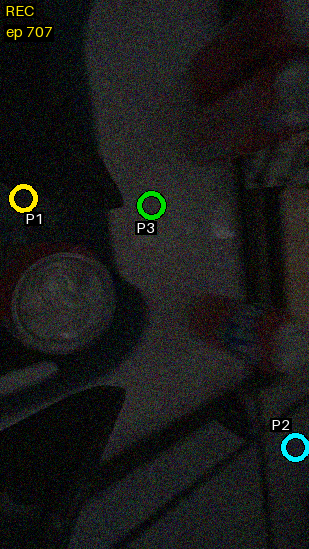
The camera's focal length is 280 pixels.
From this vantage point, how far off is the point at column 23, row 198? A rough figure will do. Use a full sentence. In this image, the depth of the point at column 23, row 198 is roughly 25 cm.
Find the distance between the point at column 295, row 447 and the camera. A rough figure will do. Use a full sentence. Relative to the camera, the point at column 295, row 447 sits at a depth of 224 cm.
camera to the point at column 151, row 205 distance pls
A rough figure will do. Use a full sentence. Measured from the camera, the point at column 151, row 205 is 32 cm away.
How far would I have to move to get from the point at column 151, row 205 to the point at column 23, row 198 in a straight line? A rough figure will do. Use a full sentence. Measured point to point, the point at column 151, row 205 and the point at column 23, row 198 are 14 cm apart.
